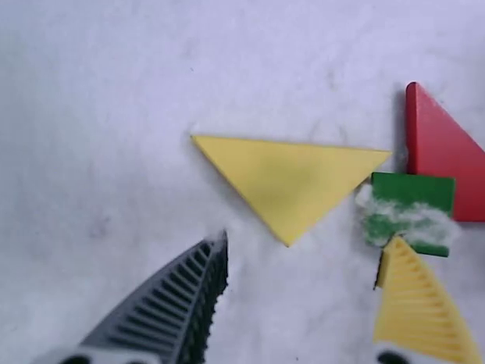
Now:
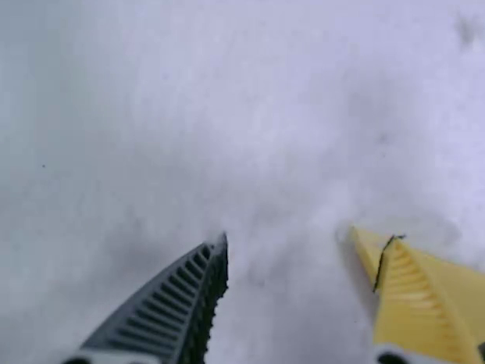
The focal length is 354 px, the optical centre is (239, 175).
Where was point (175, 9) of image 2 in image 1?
out of view
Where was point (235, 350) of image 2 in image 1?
[121, 276]
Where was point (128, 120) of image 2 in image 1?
out of view
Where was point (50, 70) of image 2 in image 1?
out of view
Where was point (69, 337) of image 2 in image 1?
out of view
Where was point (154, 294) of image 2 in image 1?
on the gripper
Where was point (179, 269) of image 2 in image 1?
on the gripper
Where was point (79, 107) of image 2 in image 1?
out of view
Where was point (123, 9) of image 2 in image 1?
out of view
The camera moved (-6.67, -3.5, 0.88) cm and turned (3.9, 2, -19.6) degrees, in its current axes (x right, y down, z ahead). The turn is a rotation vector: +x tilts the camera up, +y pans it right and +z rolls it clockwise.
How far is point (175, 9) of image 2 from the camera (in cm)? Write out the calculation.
Match in image 1: out of view, so can't triangulate
Depth: about 14.0 cm
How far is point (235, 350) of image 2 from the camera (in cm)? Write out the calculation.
Match in image 1: (121, 276)
Lens distortion: small
Without the rotation = (121, 276) rotated by (-3.9, -2, 19.6) degrees = (73, 254)
Disparity in x = 73 - 235 = -162 px
Pixels from centre = 73 - 239 = -166 px
Depth = (focal length * move right - pixels from centre * move ahead) / disparity = (354 * (-6.67) - (-166) * 0.88) / (-162) = (-2361.18 - (-146.08)) / (-162) = -2215.1 / (-162) = 13.7 cm
